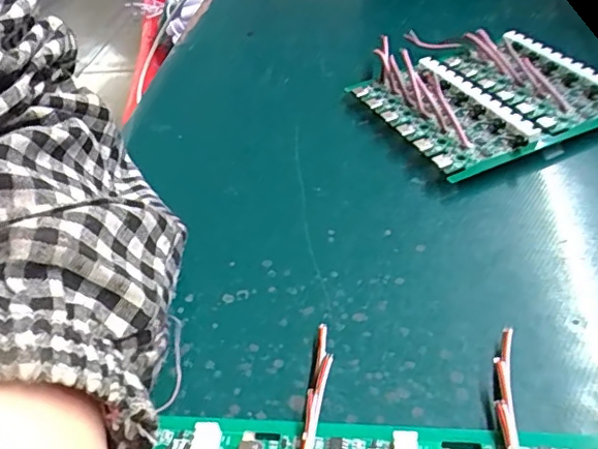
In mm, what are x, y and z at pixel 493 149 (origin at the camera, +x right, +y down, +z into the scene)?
(93, -36, 279)

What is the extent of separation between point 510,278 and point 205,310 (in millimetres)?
123

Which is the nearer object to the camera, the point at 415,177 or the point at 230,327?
the point at 230,327

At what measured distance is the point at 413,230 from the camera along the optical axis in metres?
0.259

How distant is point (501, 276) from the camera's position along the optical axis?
0.768 feet

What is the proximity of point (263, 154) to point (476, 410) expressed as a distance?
0.586 ft

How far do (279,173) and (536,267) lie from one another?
0.133 metres

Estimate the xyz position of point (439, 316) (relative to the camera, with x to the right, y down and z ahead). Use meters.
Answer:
(0.054, 0.035, 0.223)

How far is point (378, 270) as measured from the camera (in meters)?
0.242

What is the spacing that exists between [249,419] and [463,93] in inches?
8.11

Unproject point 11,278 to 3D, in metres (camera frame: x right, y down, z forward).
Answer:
(-0.079, 0.015, 0.160)

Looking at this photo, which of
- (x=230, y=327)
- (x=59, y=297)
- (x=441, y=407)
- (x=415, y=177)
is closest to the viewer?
(x=59, y=297)

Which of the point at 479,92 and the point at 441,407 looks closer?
the point at 441,407

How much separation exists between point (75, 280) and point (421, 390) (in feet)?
0.389

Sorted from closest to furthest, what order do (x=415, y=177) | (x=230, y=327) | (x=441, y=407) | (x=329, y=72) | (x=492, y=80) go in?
1. (x=441, y=407)
2. (x=230, y=327)
3. (x=415, y=177)
4. (x=492, y=80)
5. (x=329, y=72)

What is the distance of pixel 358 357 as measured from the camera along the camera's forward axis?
213 millimetres

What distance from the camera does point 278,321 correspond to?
22.8cm

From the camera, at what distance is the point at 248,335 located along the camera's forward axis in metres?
0.225

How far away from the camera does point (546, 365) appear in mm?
203

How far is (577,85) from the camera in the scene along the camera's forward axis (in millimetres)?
311

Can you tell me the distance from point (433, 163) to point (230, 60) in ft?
0.600

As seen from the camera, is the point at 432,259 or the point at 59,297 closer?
the point at 59,297

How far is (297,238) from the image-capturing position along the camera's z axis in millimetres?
263
